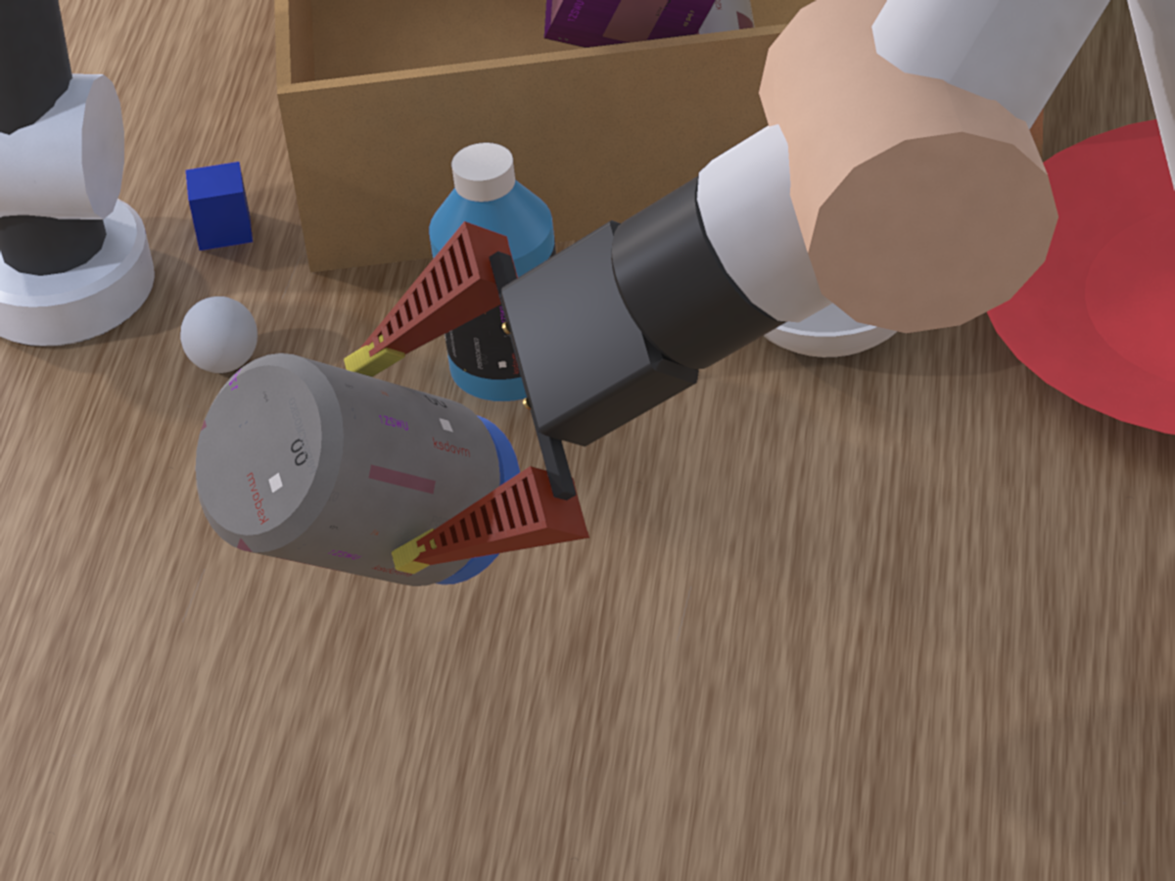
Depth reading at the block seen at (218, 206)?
about 1.7 m
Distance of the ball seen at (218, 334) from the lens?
about 1.6 m
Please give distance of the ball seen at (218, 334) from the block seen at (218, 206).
about 0.1 m
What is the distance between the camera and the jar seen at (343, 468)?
about 1.2 m
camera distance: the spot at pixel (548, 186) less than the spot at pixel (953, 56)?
no
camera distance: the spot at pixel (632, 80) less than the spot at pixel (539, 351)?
no
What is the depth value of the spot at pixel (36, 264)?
about 1.7 m
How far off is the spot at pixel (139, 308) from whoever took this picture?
about 1.7 m
